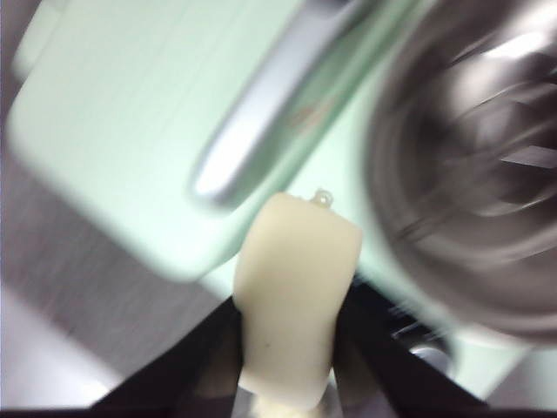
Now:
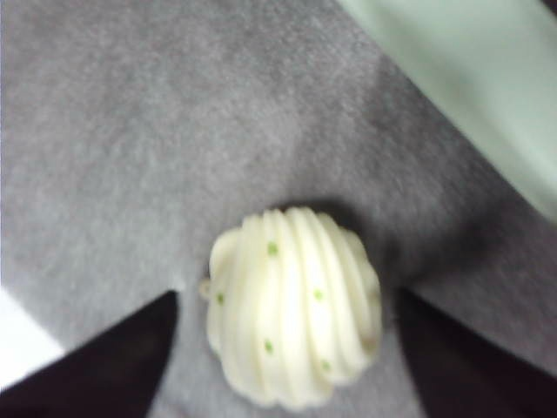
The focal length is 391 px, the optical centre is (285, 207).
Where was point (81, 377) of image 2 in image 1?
on the gripper
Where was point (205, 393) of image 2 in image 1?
out of view
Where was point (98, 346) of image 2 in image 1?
on the gripper
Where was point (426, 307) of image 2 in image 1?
on the gripper
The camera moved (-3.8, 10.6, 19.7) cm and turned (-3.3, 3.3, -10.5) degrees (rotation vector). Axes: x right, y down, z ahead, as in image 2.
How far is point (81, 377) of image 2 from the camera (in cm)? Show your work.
Match in image 1: it moves with the camera, so can't triangulate
Depth by eye ~ 7.5 cm
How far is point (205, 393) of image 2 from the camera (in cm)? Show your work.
Match in image 1: out of view, so can't triangulate
Depth by eye ~ 14.1 cm
